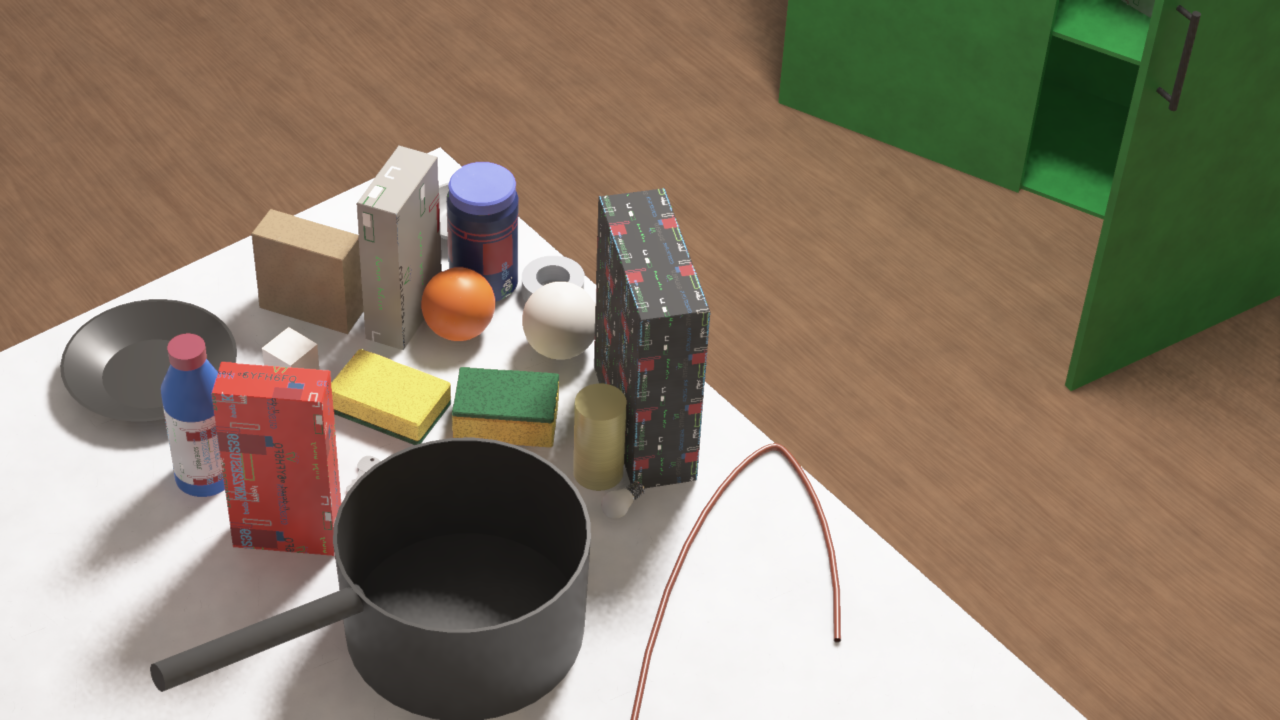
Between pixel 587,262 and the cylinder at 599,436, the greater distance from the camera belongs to pixel 587,262.
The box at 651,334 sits one hundred eighty-four centimetres from the camera.
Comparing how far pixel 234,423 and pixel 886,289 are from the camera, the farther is pixel 886,289.
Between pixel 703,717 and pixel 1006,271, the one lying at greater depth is pixel 1006,271.
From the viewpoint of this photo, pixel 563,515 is one hundred eighty-five centimetres away.
